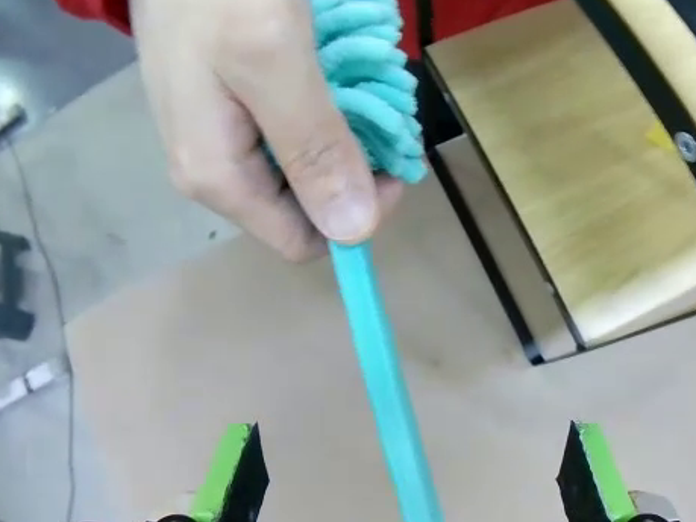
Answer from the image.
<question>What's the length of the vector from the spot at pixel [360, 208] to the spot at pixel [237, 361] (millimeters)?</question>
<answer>345 mm.</answer>
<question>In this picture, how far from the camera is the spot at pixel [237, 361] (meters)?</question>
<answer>0.460 m.</answer>
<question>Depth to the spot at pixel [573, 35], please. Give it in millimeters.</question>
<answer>305 mm.</answer>
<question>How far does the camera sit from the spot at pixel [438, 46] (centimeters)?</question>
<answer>32.0 cm.</answer>
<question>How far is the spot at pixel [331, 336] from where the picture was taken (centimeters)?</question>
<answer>45.1 cm.</answer>
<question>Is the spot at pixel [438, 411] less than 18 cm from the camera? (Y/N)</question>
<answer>N.</answer>
